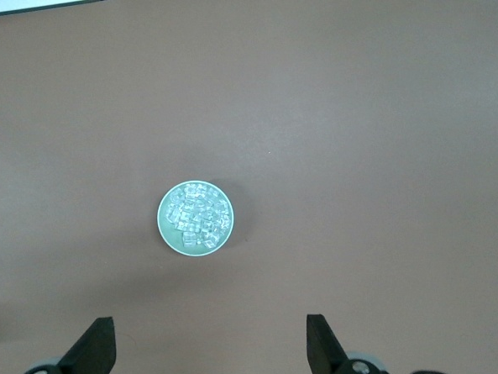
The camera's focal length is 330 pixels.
Input: You're trying to reach the ice seen at column 189, row 237. Move left or right?
Output: left
Input: distance camera the ice seen at column 189, row 237
Answer in centimetres. Leave out the unit.
Output: 59.1
